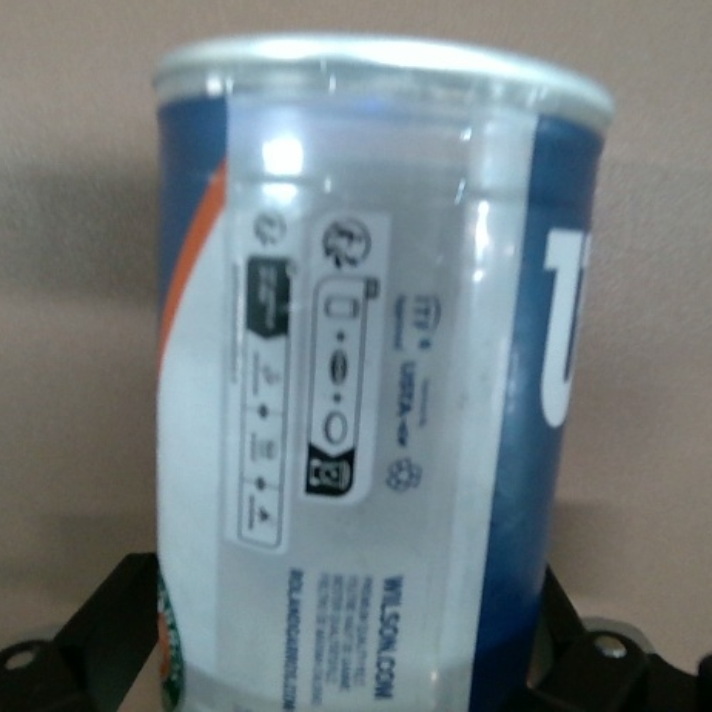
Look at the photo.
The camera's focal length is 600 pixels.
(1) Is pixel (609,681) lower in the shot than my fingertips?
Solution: yes
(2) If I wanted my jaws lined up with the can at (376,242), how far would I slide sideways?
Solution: 1.0 centimeters to the right
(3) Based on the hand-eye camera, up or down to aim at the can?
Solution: up
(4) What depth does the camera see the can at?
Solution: approximately 7.5 centimeters
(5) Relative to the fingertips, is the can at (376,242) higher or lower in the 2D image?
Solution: higher
